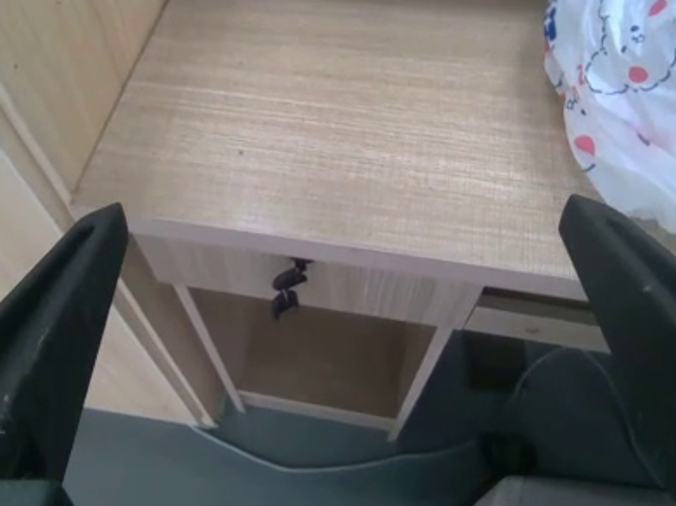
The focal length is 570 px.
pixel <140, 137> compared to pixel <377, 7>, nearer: pixel <140, 137>
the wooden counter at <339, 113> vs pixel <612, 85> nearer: pixel <612, 85>
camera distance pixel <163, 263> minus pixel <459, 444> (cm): -50.9
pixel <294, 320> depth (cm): 94.9
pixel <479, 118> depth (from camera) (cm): 43.5
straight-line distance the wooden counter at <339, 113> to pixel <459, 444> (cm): 72.2
